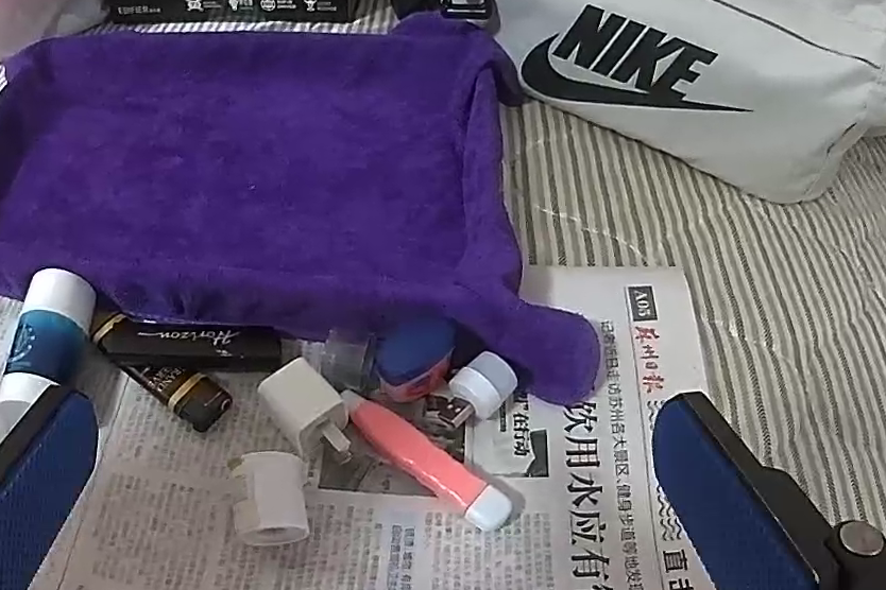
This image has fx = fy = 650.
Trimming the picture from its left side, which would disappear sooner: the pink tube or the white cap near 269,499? the white cap
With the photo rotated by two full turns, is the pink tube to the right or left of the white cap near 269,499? right
